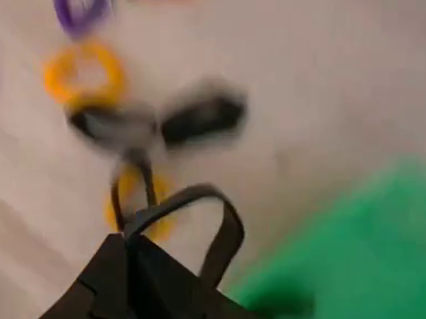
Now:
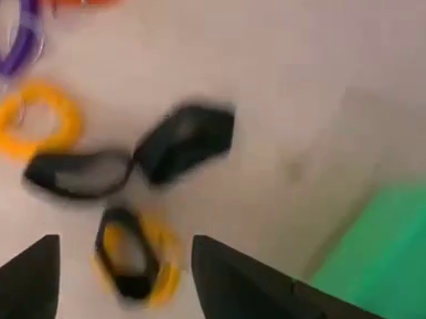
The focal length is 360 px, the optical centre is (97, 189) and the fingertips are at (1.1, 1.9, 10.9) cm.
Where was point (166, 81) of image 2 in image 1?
[201, 65]
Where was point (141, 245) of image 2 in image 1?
[146, 193]
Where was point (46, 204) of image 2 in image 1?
[77, 142]
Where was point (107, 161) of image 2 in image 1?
[136, 117]
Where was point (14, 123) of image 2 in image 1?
[69, 70]
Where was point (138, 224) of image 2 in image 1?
[149, 176]
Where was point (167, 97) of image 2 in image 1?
[199, 77]
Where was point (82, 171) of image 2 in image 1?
[111, 121]
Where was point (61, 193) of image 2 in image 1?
[90, 136]
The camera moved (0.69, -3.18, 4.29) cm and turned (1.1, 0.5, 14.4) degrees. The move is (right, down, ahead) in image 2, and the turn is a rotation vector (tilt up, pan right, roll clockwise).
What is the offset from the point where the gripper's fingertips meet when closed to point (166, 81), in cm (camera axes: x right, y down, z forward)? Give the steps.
Same point in image 1: (201, 65)
Lens distortion: small
With the camera's turn undone = (201, 65) rotated by (-1.1, -0.5, -14.4) degrees = (164, 52)
Shift in y = 52 - 81 = -29 px
Pixels from centre = 52 - 189 = -137 px
Depth = (focal length * move down - pixels from centre * move ahead) / shift = (360 * (-3.18) - (-137) * 4.29) / (-29) = (-1144.8 - (-587.73)) / (-29) = -557.07 / (-29) = 19.2 cm
Right of the camera = (x - centre x) * depth / focal length = (166 - 97) * 19.2 / 360 = 3.7 cm
Down from the camera = (y - centre y) * depth / focal length = (81 - 189) * 19.2 / 360 = -5.8 cm
Offset = (right, down, depth) - fingertips = (3.7, -5.8, 19.2) - (1.1, 1.9, 10.9) = (2.6, -7.7, 8.3) cm
Between the fingers? no
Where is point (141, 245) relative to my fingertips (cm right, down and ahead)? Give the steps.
Same point in image 1: (146, 193)
Lens distortion: small
With the camera's turn undone = (146, 193) rotated by (-1.1, -0.5, -14.4) degrees = (143, 188)
Shift in y = 188 - 245 = -57 px
Pixels from centre = 188 - 189 = -1 px
Depth = (focal length * move down - pixels from centre * move ahead) / shift = (360 * (-3.18) - (-1) * 4.29) / (-57) = (-1144.8 - (-4.29)) / (-57) = -1140.51 / (-57) = 20.0 cm
Right of the camera = (x - centre x) * depth / focal length = (141 - 97) * 20.0 / 360 = 2.4 cm
Down from the camera = (y - centre y) * depth / focal length = (245 - 189) * 20.0 / 360 = 3.1 cm
Offset = (right, down, depth) - fingertips = (2.4, 3.1, 20.0) - (1.1, 1.9, 10.9) = (1.3, 1.2, 9.1) cm
Between the fingers? no
